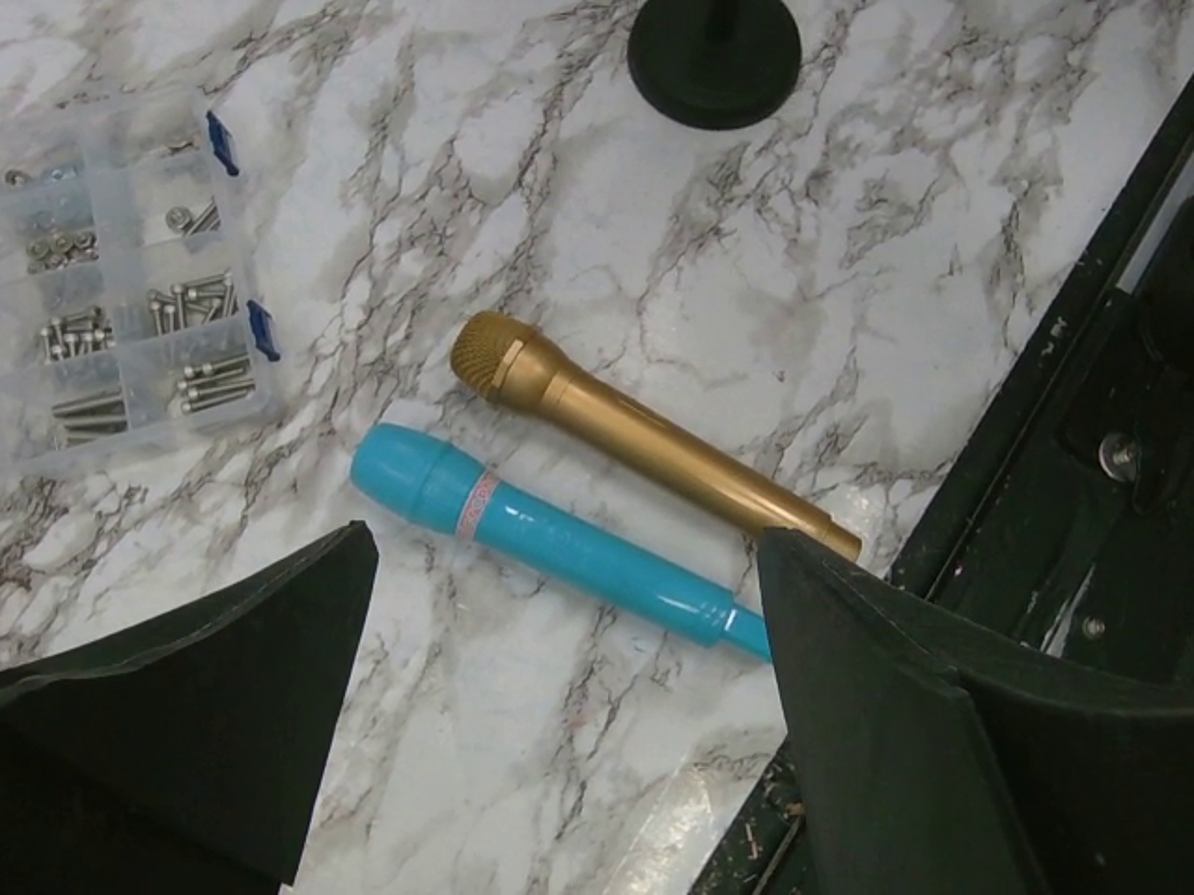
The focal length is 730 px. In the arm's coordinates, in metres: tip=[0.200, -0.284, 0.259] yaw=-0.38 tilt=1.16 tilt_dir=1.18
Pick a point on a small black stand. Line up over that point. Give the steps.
Small black stand: at (715, 64)
Going straight down, the gripper lands at: (574, 621)
Error right in the picture ~ 0.085 m
Error up in the picture ~ 0.339 m
Picture right, in the arm's axes = (cos(yaw), sin(yaw)) = (cos(-0.38), sin(-0.38)) = (0.929, -0.371)
Picture up, in the arm's axes = (-sin(yaw), cos(yaw)) = (0.371, 0.929)
Move = error right * picture right + error up * picture up = 0.085 * (0.929, -0.371) + 0.339 * (0.371, 0.929) = (0.205, 0.283) m
New position = tip + move = (0.200, -0.284) + (0.205, 0.283) = (0.405, -0.001) m
Distance to move = sqrt(0.205**2 + 0.283**2) = 0.349 m
Lined up to begin with (within 0.02 m)? 0.349 >= 0.02, so no
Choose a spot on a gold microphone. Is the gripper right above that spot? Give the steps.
Gold microphone: at (504, 358)
Going straight down, the gripper lands at: (574, 621)
Error right in the picture ~ -0.035 m
Error up in the picture ~ 0.126 m
Picture right, in the arm's axes = (cos(yaw), sin(yaw)) = (cos(-0.38), sin(-0.38)) = (0.929, -0.371)
Picture up, in the arm's axes = (-sin(yaw), cos(yaw)) = (0.371, 0.929)
Move = error right * picture right + error up * picture up = -0.035 * (0.929, -0.371) + 0.126 * (0.371, 0.929) = (0.014, 0.130) m
New position = tip + move = (0.200, -0.284) + (0.014, 0.130) = (0.214, -0.154) m
Distance to move = sqrt(0.014**2 + 0.130**2) = 0.131 m
Lined up (within 0.02 m)? 0.131 >= 0.02, so no
